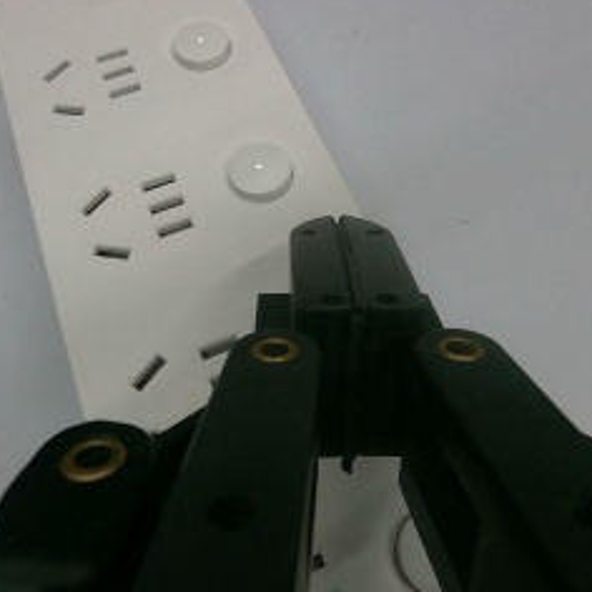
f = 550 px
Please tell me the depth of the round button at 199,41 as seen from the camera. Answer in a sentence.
From where the picture was taken, the round button at 199,41 is about 13.6 cm away.
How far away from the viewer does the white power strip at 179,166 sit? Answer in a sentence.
The depth at the white power strip at 179,166 is 12.3 cm.
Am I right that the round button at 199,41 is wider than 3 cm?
No.
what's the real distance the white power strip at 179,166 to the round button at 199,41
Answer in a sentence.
The direct distance between the white power strip at 179,166 and the round button at 199,41 works out to 3.7 cm.
